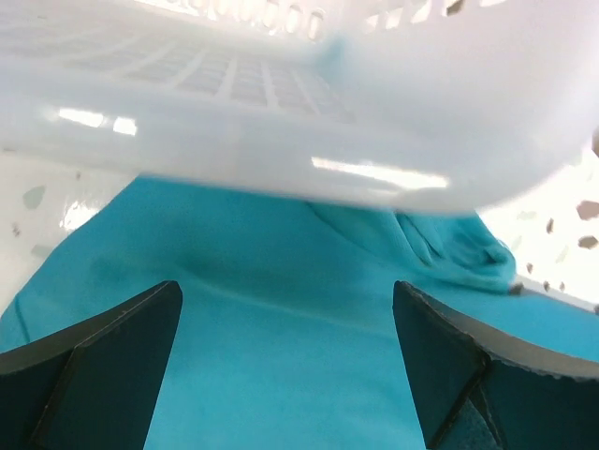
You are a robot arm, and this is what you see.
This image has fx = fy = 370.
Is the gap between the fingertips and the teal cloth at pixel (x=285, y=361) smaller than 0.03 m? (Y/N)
N

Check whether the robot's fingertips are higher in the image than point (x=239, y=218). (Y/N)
N

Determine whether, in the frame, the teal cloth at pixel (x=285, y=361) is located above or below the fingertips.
below

